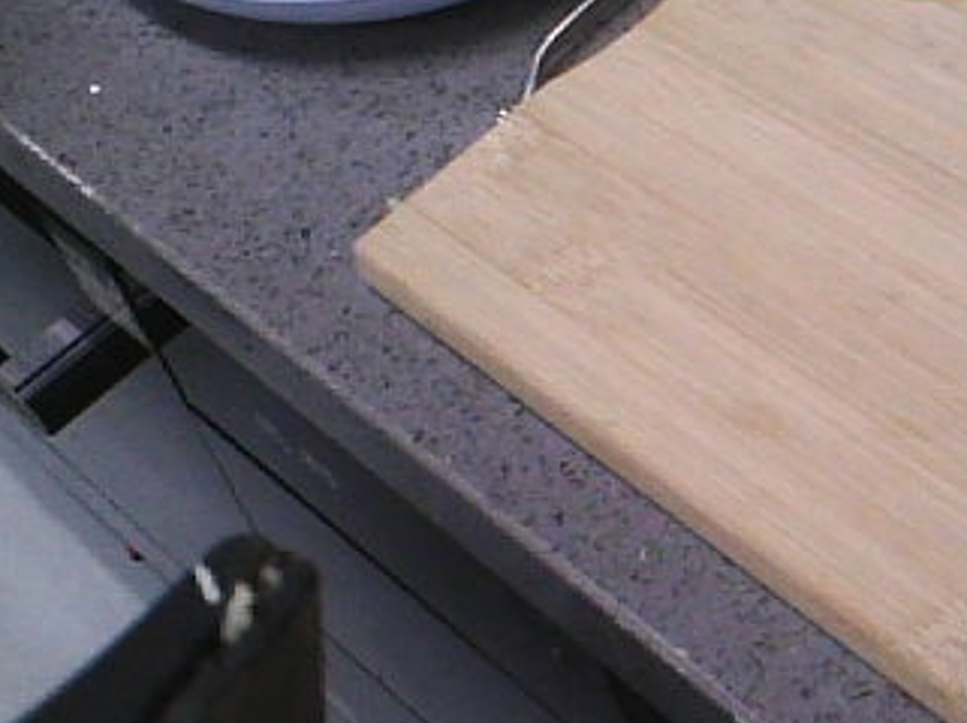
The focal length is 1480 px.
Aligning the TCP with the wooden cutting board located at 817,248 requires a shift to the right.
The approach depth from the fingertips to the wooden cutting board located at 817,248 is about 26.7 centimeters.
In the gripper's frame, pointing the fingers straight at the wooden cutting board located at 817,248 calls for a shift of 5.0 centimeters right and 7.2 centimeters down.
